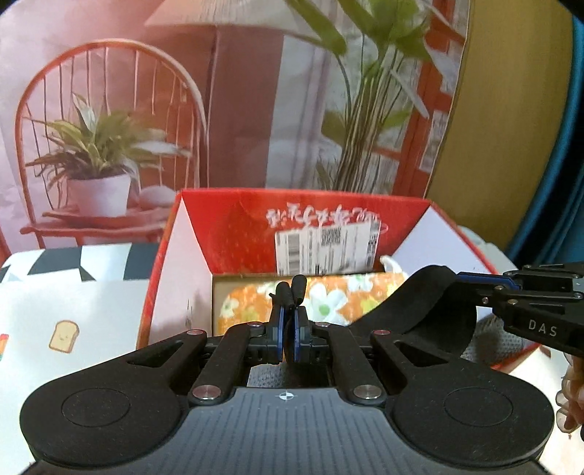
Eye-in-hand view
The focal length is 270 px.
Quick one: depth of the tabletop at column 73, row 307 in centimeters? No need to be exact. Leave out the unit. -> 26
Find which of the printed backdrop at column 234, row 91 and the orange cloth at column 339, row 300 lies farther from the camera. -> printed backdrop
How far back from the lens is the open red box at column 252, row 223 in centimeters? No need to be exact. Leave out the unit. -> 29
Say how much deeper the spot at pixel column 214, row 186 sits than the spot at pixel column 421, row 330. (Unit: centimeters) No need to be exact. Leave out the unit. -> 32
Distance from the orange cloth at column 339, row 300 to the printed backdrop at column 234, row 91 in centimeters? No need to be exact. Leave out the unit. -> 36
